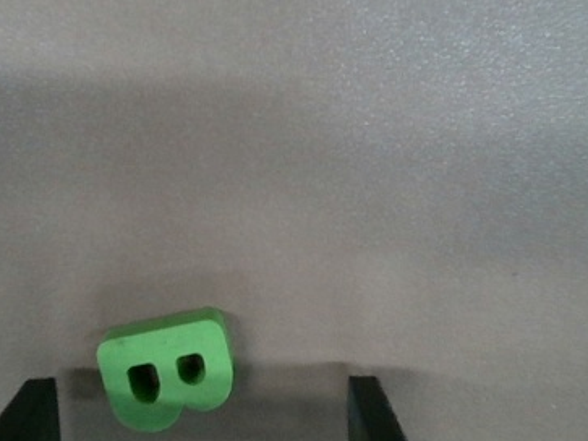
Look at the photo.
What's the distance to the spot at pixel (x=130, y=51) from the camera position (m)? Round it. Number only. 0.14
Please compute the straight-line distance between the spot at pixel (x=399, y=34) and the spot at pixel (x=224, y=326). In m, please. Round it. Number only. 0.08
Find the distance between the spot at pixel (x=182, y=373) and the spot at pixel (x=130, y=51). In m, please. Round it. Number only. 0.08
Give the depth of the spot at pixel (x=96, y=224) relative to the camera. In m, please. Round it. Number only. 0.15
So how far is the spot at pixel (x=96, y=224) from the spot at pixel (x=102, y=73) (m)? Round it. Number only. 0.04
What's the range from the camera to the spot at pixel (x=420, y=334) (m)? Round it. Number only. 0.16
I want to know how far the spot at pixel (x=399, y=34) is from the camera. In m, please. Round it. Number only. 0.15
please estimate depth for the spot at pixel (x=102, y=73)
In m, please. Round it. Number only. 0.14
